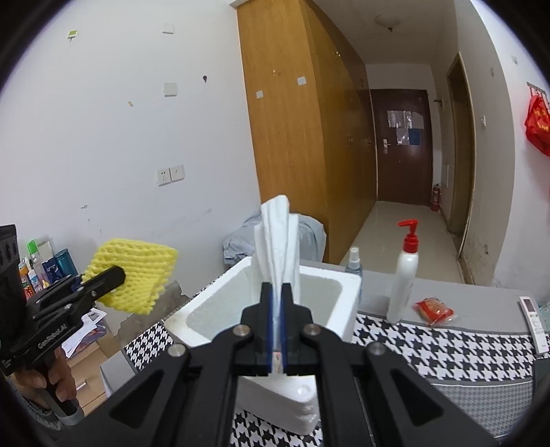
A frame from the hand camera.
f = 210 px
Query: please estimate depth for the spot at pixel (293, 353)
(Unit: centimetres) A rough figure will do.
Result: 7 centimetres
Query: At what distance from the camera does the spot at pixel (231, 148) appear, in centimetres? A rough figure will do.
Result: 140 centimetres
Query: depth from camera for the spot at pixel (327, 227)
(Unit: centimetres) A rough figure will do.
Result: 153 centimetres
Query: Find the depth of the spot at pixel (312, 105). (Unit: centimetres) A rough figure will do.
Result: 119 centimetres
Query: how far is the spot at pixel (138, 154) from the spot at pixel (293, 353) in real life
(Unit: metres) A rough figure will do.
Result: 1.17 metres
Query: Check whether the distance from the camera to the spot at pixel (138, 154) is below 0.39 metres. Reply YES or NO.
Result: NO
